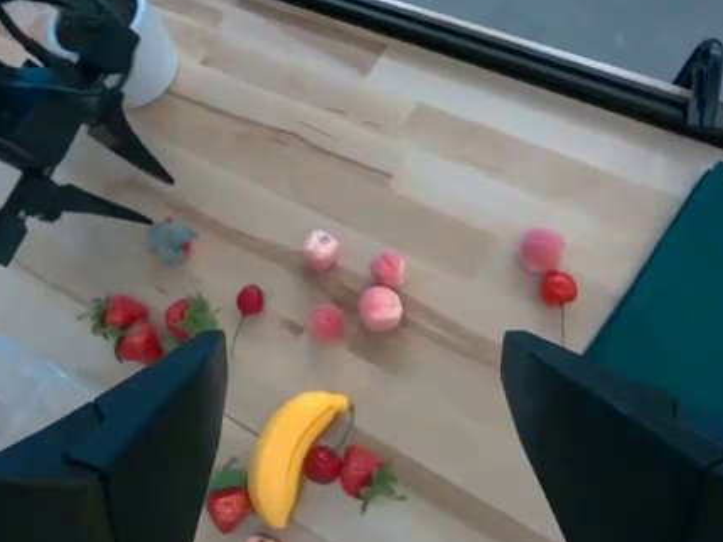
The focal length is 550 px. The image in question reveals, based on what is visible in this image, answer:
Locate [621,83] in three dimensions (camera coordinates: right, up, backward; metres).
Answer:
(0.207, 0.150, -0.445)

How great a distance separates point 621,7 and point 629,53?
14.8 centimetres

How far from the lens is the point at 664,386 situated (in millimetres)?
371

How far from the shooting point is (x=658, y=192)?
1.396 ft

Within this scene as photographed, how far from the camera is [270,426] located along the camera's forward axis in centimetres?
37.3

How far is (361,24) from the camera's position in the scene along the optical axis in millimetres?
513

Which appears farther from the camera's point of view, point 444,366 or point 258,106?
point 258,106

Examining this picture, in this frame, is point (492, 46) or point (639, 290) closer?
point (639, 290)

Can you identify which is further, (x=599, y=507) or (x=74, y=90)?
(x=74, y=90)

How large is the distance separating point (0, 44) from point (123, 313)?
1.245ft

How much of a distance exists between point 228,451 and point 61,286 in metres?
0.212

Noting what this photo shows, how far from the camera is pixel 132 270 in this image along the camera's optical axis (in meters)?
0.460

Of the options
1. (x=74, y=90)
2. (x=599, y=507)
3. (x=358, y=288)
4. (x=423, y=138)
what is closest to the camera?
(x=599, y=507)

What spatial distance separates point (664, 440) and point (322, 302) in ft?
1.205

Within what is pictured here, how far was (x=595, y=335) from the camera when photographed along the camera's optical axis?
1.299 ft

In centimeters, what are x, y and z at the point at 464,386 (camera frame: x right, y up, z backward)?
(7.2, -8.2, -39.5)

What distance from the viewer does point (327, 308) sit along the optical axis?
406 mm

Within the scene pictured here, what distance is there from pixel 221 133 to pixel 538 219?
28.6cm

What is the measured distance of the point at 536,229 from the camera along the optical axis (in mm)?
405

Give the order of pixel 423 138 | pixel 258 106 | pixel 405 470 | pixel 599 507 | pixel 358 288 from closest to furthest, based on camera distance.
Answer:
pixel 599 507 → pixel 405 470 → pixel 358 288 → pixel 423 138 → pixel 258 106

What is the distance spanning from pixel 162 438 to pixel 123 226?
0.451 meters

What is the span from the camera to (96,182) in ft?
1.626

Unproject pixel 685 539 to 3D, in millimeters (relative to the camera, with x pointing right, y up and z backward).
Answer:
(37, -31, -66)
